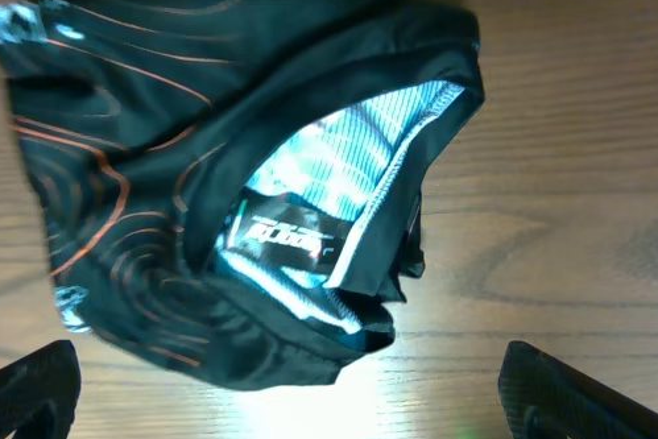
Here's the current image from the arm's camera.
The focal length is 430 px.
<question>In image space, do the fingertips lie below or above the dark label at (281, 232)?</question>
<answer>below</answer>
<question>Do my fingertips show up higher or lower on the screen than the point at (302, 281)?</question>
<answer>lower</answer>
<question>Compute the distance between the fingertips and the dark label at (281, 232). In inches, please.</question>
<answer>4.0 in</answer>
